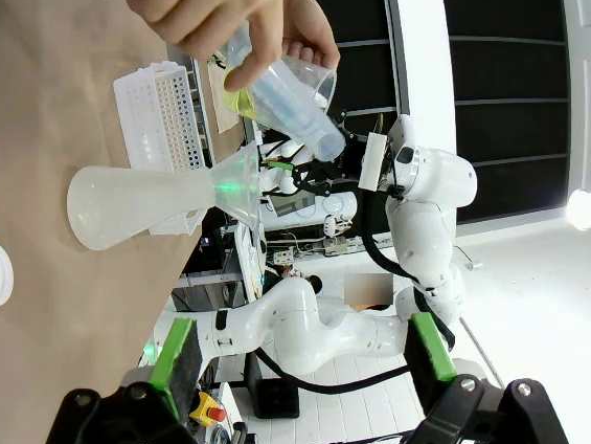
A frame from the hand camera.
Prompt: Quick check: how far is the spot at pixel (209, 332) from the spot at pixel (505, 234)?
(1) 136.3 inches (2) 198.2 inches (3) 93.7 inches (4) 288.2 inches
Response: 2

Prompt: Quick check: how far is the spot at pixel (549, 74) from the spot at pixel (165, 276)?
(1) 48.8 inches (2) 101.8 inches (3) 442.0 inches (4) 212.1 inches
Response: 4

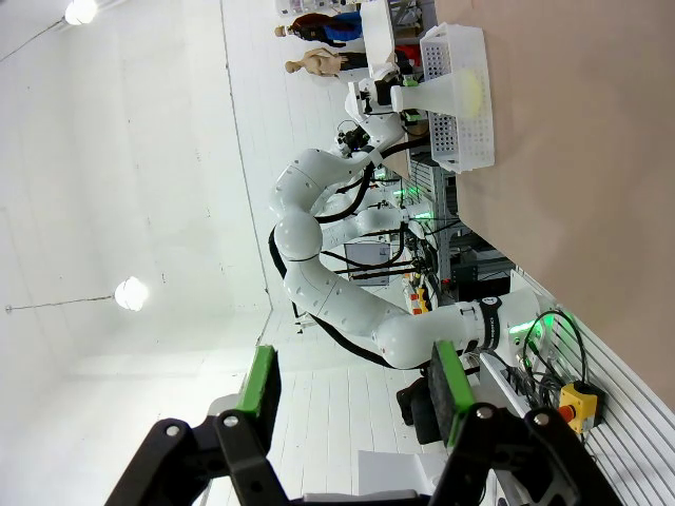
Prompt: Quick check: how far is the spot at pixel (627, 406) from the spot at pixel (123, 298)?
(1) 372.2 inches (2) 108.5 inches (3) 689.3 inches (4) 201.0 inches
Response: 4

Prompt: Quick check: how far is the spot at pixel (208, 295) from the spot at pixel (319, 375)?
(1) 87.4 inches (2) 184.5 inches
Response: 1

